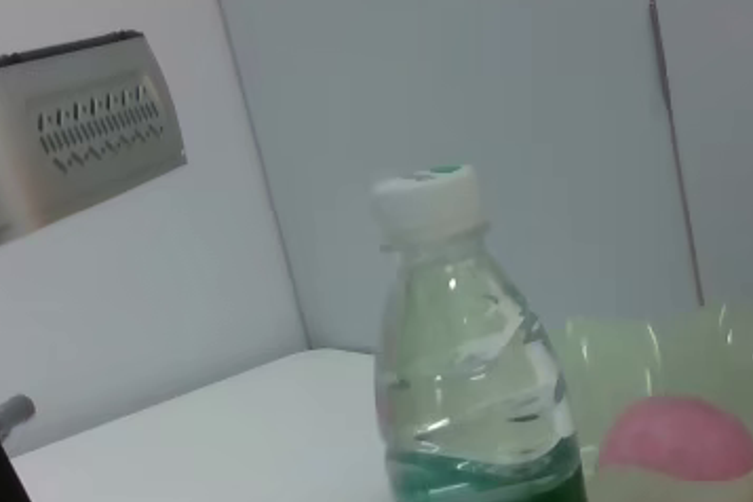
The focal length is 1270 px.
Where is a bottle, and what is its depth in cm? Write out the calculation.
Position in the image: (473, 412)
Edge pixels: (391, 477), (575, 441)
Size in the image = √((575 - 391)² + (477 - 441)²) = 187 px
True size ≈ 5.6 cm
Depth = focal length × true size / size in the image = 1270 × 5.6 / 187 = 38.0 cm
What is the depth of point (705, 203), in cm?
62.8
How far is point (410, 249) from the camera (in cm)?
37.1
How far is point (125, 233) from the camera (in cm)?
90.8
